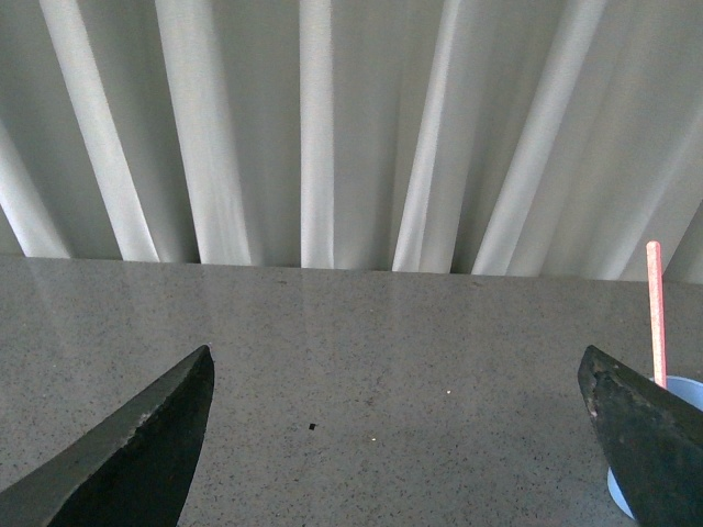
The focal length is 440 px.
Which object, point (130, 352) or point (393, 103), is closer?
point (130, 352)

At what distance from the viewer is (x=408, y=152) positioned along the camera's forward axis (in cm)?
56.8

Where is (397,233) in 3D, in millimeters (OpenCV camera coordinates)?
(67, -54, 642)

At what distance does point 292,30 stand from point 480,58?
216mm

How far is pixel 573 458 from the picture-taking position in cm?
39.4

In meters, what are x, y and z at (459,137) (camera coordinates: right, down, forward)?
(0.131, -0.160, 0.530)

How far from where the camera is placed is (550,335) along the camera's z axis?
0.540m

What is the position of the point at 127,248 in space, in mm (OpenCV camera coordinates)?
(-338, -32, 659)

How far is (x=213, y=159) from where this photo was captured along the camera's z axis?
55.8 centimetres

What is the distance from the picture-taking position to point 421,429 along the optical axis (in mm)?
417

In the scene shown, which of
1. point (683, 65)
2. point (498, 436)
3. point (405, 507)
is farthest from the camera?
point (683, 65)

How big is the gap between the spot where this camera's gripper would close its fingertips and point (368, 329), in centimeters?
44.2

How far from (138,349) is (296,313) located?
18.8 cm

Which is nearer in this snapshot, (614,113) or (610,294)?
(614,113)

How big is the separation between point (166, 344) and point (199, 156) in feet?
0.780

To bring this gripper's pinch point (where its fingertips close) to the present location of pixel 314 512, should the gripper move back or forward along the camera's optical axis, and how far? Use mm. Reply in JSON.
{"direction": "forward", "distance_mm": 247}

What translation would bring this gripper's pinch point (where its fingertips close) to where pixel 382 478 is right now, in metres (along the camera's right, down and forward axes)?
(0.018, 0.157, 0.273)

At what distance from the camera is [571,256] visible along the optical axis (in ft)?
2.163

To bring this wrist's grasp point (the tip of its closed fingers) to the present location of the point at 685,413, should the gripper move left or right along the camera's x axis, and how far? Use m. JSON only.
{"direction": "right", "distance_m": 0.049}

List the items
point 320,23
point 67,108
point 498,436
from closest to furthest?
point 498,436 < point 320,23 < point 67,108

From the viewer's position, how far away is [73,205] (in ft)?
2.132

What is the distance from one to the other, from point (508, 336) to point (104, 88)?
560 mm

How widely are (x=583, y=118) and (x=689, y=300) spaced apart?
31.1 cm

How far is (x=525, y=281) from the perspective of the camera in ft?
2.100

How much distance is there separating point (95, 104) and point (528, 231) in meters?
0.578

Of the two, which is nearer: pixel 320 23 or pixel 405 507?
pixel 405 507

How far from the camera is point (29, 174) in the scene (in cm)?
59.1
